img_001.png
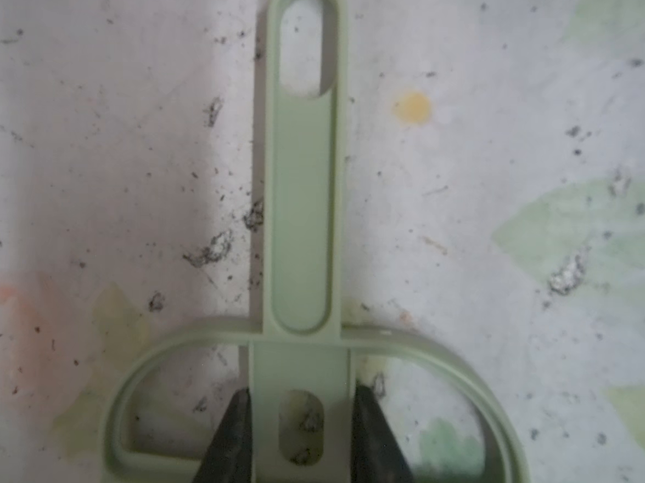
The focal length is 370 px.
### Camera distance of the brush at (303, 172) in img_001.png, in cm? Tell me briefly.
I'd estimate 8.7 cm.

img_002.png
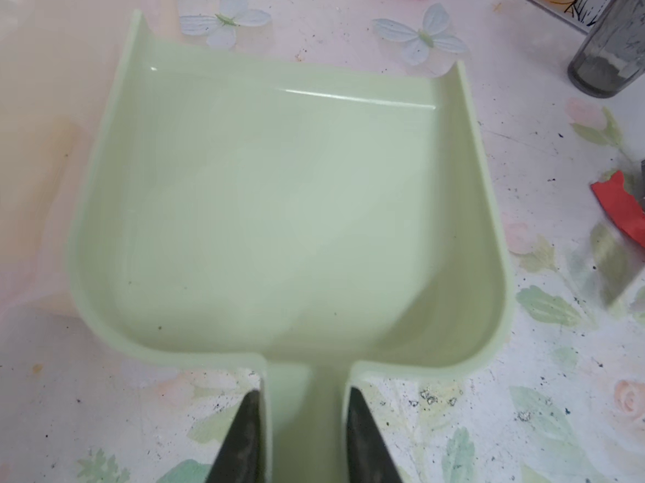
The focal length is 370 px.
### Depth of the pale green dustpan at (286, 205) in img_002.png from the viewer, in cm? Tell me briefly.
Somewhere near 13.5 cm.

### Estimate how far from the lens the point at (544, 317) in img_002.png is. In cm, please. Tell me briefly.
Approximately 31.7 cm.

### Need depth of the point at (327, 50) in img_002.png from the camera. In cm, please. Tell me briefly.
41.1 cm, roughly.

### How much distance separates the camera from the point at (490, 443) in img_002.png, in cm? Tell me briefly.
Roughly 27.8 cm from the viewpoint.

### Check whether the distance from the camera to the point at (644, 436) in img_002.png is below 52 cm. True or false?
true

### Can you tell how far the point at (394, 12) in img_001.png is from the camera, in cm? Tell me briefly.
That's 8.2 cm.

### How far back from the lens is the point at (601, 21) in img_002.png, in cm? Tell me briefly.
About 37.6 cm.

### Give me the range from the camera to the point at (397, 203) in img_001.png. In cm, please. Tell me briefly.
About 9.1 cm from the camera.

